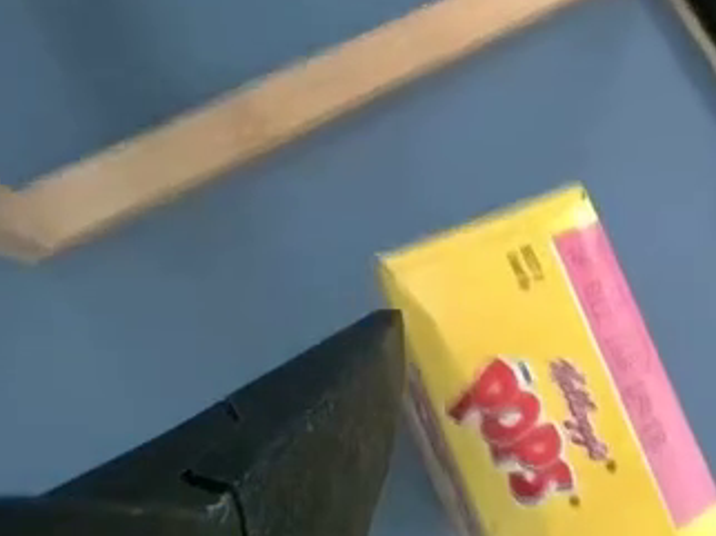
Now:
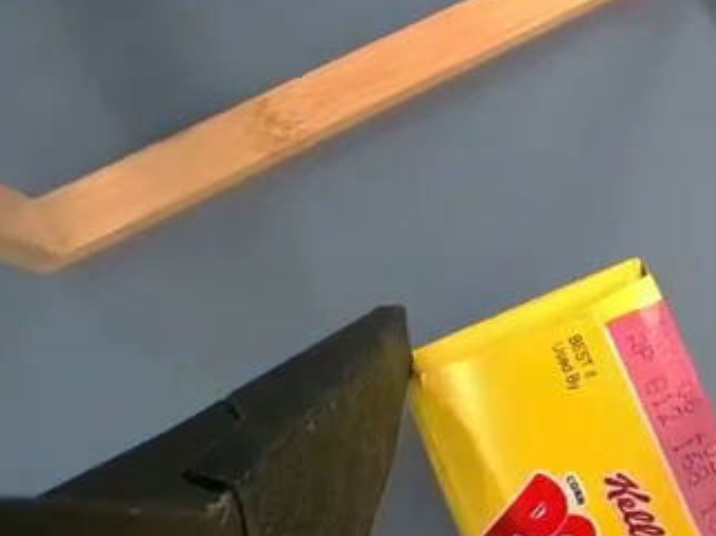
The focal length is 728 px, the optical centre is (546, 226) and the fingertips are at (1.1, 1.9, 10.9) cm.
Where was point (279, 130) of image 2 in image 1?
[253, 126]
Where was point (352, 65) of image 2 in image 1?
[323, 66]
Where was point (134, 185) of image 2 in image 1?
[114, 179]
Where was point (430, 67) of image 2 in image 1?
[396, 69]
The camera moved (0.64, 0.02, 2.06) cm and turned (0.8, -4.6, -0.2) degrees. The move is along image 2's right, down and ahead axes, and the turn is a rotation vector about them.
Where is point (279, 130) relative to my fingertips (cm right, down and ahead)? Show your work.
Same point in image 1: (253, 126)
Lens distortion: small
Without the rotation = (253, 126) rotated by (-0.8, 4.6, 0.2) degrees = (320, 138)
Parallax in x = 320 - 279 = 41 px
Pixels from centre = 320 - 546 = -226 px
Depth = (focal length * move right - pixels from centre * move ahead) / parallax = (728 * 0.64 - (-226) * 2.06) / 41 = (465.92 - (-465.56)) / 41 = 931.48 / 41 = 22.7 cm
Right of the camera = (x - centre x) * depth / focal length = (279 - 546) * 22.7 / 728 = -8.3 cm
Down from the camera = (y - centre y) * depth / focal length = (130 - 226) * 22.7 / 728 = -3.0 cm
From the fingertips = (right, down, depth) - fingertips = (-8.3, -3.0, 22.7) - (1.1, 1.9, 10.9) = (-9.4, -4.9, 11.8) cm
Between the fingers? no
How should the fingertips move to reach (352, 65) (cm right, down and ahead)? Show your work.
Same point in image 1: (323, 66)
Lens distortion: small
Without the rotation = (323, 66) rotated by (-0.8, 4.6, 0.2) degrees = (387, 79)
Parallax in x = 387 - 352 = 35 px
Pixels from centre = 387 - 546 = -159 px
Depth = (focal length * move right - pixels from centre * move ahead) / parallax = (728 * 0.64 - (-159) * 2.06) / 35 = (465.92 - (-327.54)) / 35 = 793.46 / 35 = 22.7 cm
Right of the camera = (x - centre x) * depth / focal length = (352 - 546) * 22.7 / 728 = -6.0 cm
Down from the camera = (y - centre y) * depth / focal length = (65 - 226) * 22.7 / 728 = -5.0 cm
From the fingertips = (right, down, depth) - fingertips = (-6.0, -5.0, 22.7) - (1.1, 1.9, 10.9) = (-7.1, -6.9, 11.8) cm
Between the fingers? no
